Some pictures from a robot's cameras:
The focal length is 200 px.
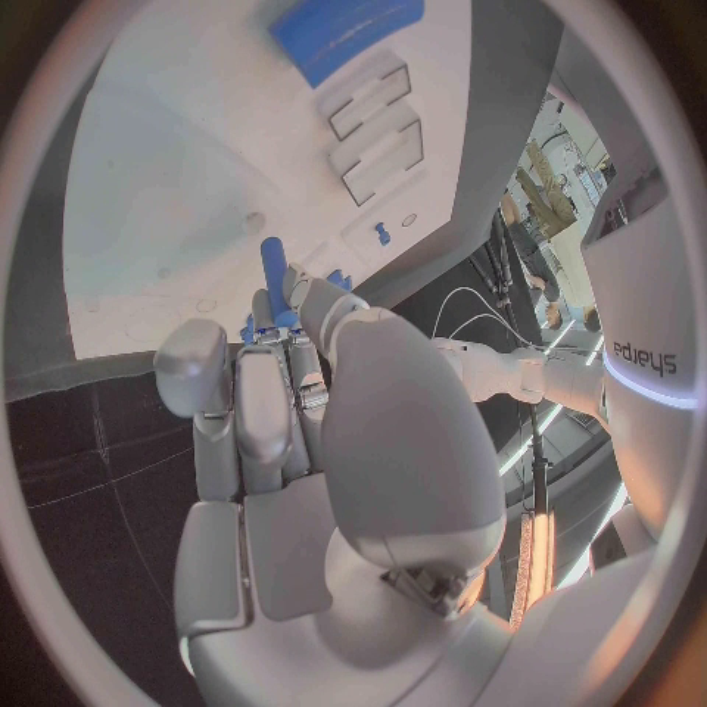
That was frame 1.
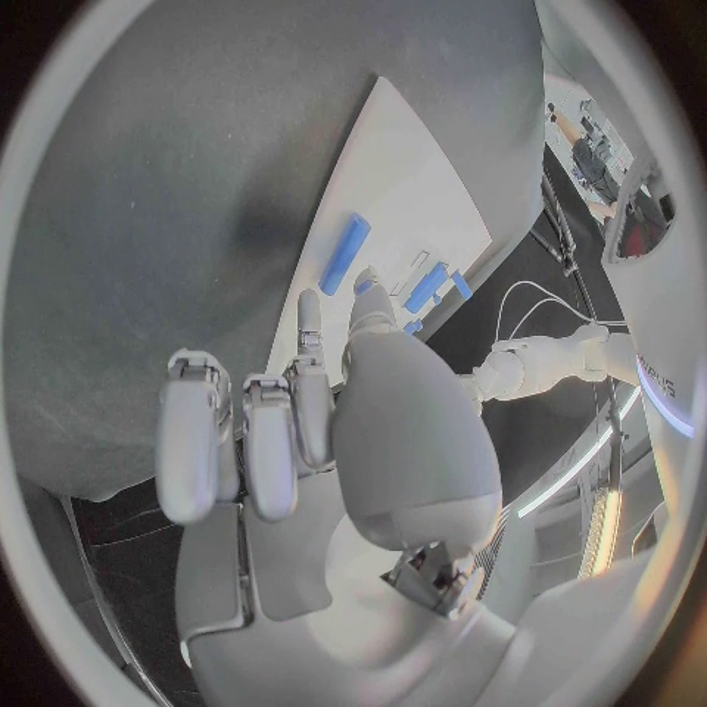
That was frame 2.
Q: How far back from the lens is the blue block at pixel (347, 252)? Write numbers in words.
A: five inches
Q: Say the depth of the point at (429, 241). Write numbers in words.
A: seven inches
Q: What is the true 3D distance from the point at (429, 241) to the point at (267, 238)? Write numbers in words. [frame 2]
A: seven inches
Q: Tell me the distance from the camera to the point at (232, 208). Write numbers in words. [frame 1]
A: five inches
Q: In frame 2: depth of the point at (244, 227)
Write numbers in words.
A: three inches
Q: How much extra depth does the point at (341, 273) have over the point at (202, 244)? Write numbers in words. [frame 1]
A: six inches
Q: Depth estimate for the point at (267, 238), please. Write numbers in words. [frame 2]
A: four inches
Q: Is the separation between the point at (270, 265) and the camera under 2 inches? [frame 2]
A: nope
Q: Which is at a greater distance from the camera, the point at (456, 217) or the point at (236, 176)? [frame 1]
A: the point at (456, 217)
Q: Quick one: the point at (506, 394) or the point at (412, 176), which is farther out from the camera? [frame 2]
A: the point at (506, 394)
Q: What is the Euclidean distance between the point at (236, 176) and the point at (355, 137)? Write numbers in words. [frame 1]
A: three inches
